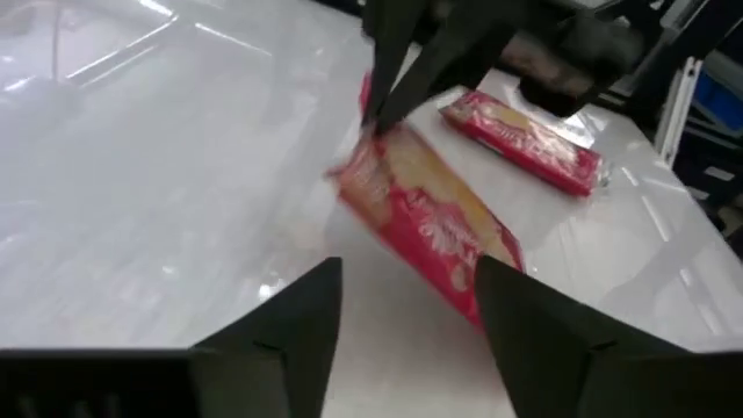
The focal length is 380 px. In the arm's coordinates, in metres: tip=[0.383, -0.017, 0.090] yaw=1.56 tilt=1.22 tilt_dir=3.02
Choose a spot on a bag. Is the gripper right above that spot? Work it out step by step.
Bag: at (428, 221)
Spot straight below the gripper: (333, 409)
Offset right in the picture ≈ 0.018 m
Offset up in the picture ≈ 0.048 m
Picture right, in the arm's axes = (cos(yaw), sin(yaw)) = (cos(1.56), sin(1.56)) = (0.011, 1.000)
Picture up, in the arm's axes = (-sin(yaw), cos(yaw)) = (-1.000, 0.011)
Move = offset right × picture right + offset up × picture up = 0.018 × (0.011, 1.000) + 0.048 × (-1.000, 0.011) = (-0.048, 0.019) m
New position = tip + move = (0.383, -0.017) + (-0.048, 0.019) = (0.335, 0.002) m
Length of the move = √((-0.048)² + 0.019²) = 0.052 m
Lined up (within 0.02 m)? 0.052 ≥ 0.02, so no
